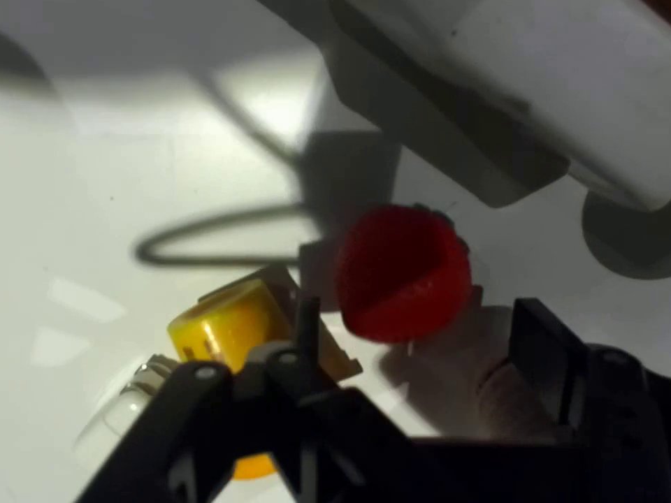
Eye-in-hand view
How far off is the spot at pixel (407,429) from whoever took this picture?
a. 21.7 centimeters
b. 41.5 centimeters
a
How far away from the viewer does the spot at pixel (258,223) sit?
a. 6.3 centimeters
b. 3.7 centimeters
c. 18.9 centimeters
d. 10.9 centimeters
c
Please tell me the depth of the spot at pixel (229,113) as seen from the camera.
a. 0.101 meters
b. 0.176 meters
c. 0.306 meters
b
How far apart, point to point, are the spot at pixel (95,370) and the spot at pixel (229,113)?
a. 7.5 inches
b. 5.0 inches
b
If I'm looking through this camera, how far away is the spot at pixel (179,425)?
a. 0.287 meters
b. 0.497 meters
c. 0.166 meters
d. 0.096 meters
d
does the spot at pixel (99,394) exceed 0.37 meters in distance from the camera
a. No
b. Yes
a
